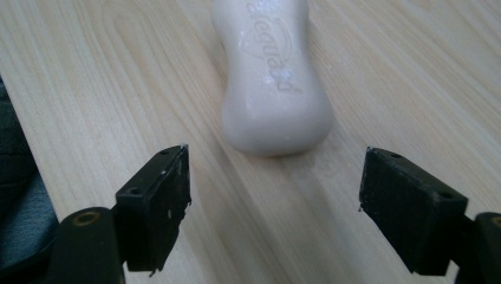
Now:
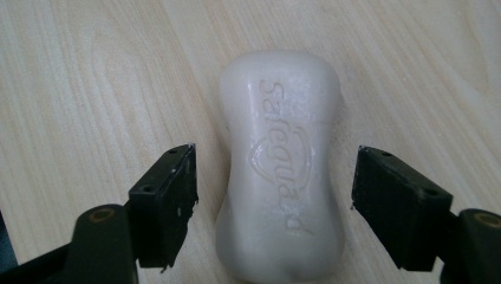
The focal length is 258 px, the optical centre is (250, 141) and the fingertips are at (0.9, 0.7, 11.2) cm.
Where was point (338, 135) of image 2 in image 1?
[316, 54]
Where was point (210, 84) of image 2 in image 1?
[205, 28]
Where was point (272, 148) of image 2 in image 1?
[259, 35]
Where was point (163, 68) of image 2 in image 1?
[163, 18]
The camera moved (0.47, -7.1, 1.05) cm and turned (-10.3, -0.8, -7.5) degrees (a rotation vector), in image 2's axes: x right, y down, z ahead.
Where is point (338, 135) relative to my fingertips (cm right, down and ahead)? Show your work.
Same point in image 1: (316, 54)
Lens distortion: small
Without the rotation = (316, 54) rotated by (10.3, 0.8, 7.5) degrees = (340, 9)
Shift in y = 9 - 135 = -126 px
Pixels from centre = 9 - 141 = -132 px
Depth = (focal length · move down - pixels from centre · move ahead) / shift = (258 · (-7.1) - (-132) · 1.05) / (-126) = (-1831.8 - (-138.6)) / (-126) = -1693.2 / (-126) = 13.4 cm
Right of the camera = (x - centre x) · depth / focal length = (338 - 250) · 13.4 / 258 = 4.6 cm
Down from the camera = (y - centre y) · depth / focal length = (135 - 141) · 13.4 / 258 = -0.3 cm
Offset = (right, down, depth) - fingertips = (4.6, -0.3, 13.4) - (0.9, 0.7, 11.2) = (3.7, -1.0, 2.2) cm
Would closing now pinch that exact spot? no
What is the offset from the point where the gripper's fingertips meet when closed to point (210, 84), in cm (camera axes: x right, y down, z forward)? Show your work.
Same point in image 1: (205, 28)
Lens distortion: small
Without the rotation = (205, 28) rotated by (10.3, 0.8, 7.5) degrees = (224, -38)
Shift in y = -38 - 84 = -122 px
Pixels from centre = -38 - 141 = -179 px
Depth = (focal length · move down - pixels from centre · move ahead) / shift = (258 · (-7.1) - (-179) · 1.05) / (-122) = (-1831.8 - (-187.95)) / (-122) = -1643.85 / (-122) = 13.5 cm
Right of the camera = (x - centre x) · depth / focal length = (210 - 250) · 13.5 / 258 = -2.1 cm
Down from the camera = (y - centre y) · depth / focal length = (84 - 141) · 13.5 / 258 = -3.0 cm
Offset = (right, down, depth) - fingertips = (-2.1, -3.0, 13.5) - (0.9, 0.7, 11.2) = (-3.0, -3.7, 2.3) cm
Would closing now pinch that exact spot? no
